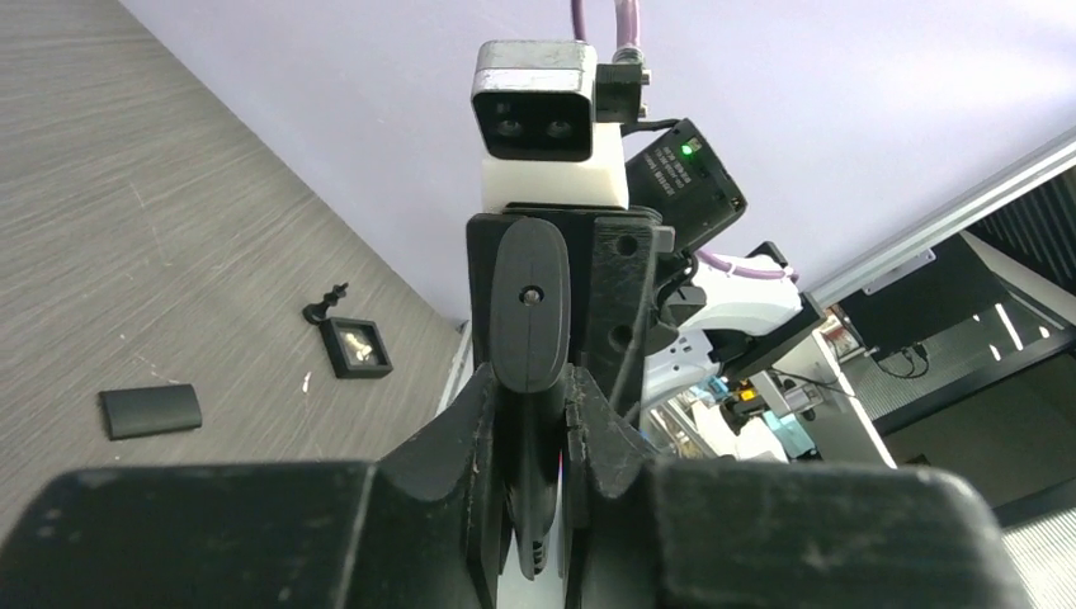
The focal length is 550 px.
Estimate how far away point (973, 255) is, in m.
0.85
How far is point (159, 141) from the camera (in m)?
0.58
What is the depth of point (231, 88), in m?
0.71
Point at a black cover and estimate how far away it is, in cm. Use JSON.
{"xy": [147, 411], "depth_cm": 41.3}
